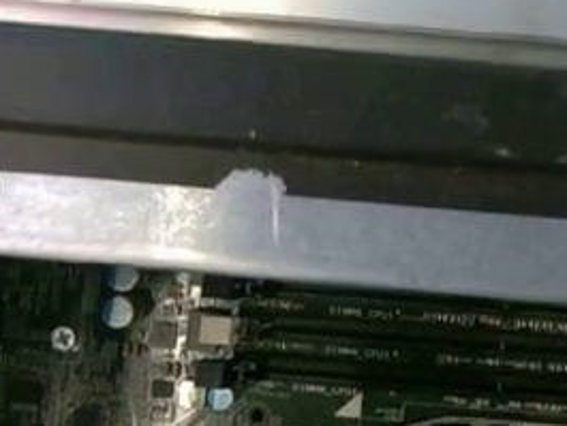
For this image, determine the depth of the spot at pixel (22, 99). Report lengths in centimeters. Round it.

The camera is 7 centimeters from the spot at pixel (22, 99).

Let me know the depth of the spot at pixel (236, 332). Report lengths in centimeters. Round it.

That's 21 centimeters.

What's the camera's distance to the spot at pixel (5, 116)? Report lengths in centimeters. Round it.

7 centimeters or so.

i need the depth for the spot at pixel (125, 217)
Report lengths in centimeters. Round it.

Maybe 7 centimeters.

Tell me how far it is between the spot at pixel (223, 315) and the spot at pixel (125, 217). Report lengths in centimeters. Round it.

Roughly 14 centimeters in a straight line.

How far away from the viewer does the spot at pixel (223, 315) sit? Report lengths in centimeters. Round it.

Its depth is about 20 centimeters.

